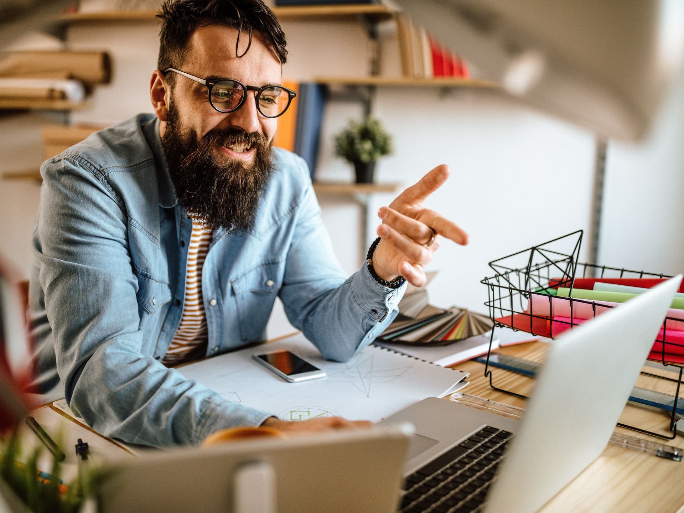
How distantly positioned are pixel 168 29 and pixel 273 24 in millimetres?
227

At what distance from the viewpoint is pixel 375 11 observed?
7.09 feet

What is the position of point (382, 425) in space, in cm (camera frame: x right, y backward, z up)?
(6, -79, -24)

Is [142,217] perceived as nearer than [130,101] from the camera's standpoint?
Yes

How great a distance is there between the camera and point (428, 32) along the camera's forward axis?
0.29m

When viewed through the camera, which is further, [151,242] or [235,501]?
[151,242]

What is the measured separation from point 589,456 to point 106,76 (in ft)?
8.98

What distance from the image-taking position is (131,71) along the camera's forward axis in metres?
2.74

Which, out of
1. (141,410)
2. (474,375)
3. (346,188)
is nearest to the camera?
(141,410)

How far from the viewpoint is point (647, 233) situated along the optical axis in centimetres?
205

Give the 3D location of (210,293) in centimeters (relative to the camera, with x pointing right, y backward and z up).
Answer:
(-28, -118, -8)

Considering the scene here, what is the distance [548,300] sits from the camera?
881 mm

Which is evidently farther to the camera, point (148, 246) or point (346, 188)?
point (346, 188)

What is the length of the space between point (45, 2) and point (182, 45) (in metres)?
0.93

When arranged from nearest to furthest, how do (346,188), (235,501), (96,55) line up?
(235,501), (346,188), (96,55)

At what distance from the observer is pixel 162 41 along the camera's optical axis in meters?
1.20

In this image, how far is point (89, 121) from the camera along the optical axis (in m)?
2.83

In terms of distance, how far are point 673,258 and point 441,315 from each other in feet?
4.30

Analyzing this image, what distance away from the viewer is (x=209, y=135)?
1.15 meters

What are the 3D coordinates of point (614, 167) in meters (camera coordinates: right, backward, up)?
(1.03, -2.11, 0.34)

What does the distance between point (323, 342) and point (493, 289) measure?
347 millimetres

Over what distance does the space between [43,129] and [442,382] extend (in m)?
2.41

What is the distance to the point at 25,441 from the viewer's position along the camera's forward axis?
20.4 inches
